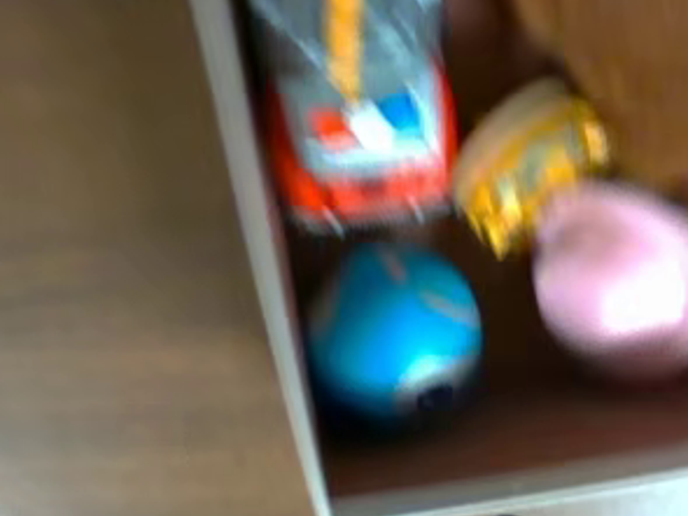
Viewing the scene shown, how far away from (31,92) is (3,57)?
0.053 ft

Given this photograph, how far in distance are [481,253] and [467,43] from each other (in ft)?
0.249

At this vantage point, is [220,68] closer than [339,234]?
Yes

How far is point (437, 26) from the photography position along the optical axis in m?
0.216

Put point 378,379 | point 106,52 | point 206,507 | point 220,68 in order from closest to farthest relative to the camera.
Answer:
point 220,68 → point 378,379 → point 106,52 → point 206,507

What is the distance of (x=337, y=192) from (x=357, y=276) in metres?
0.032

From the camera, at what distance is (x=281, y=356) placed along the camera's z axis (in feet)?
0.684

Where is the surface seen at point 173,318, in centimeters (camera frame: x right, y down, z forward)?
(-6.8, 2.4, 29.5)

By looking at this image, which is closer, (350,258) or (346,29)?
(346,29)

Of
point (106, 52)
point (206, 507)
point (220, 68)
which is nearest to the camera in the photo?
point (220, 68)

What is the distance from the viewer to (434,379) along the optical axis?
247 millimetres

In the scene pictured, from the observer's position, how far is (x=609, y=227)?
0.243 metres

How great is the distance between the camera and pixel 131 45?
27.6 centimetres

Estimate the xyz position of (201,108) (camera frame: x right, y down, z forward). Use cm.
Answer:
(-5.3, -5.6, 28.2)

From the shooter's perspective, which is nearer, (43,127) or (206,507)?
(43,127)

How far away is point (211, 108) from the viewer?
28.2 cm

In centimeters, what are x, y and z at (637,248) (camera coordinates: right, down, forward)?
(8.8, -0.3, 23.9)

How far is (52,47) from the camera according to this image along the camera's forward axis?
27.5 cm

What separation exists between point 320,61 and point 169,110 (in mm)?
94

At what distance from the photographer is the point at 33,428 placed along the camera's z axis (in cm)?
30.1

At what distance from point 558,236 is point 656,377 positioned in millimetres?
58

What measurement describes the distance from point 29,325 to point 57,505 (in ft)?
0.261

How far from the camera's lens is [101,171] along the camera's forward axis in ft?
0.931
